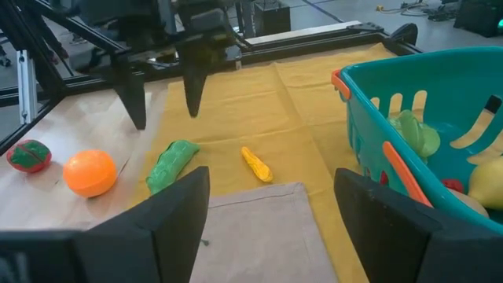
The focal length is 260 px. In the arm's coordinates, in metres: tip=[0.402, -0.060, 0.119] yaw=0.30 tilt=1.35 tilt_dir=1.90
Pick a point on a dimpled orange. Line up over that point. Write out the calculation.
Dimpled orange: at (89, 171)
Going straight down, the gripper lands: below the picture
Offset right in the picture ≈ -0.204 m
Offset up in the picture ≈ 0.136 m
Picture right, in the arm's axes = (cos(yaw), sin(yaw)) = (cos(0.30), sin(0.30)) = (0.955, 0.296)
Picture up, in the arm's axes = (-sin(yaw), cos(yaw)) = (-0.296, 0.955)
Move = offset right × picture right + offset up × picture up = -0.204 × (0.955, 0.296) + 0.136 × (-0.296, 0.955) = (-0.235, 0.069) m
Goal = tip + move = (0.402, -0.060) + (-0.235, 0.069) = (0.167, 0.009) m
Distance to move = √((-0.235)² + 0.069²) = 0.245 m
Lined up already (within 0.02 m)? 0.245 ≥ 0.02, so no
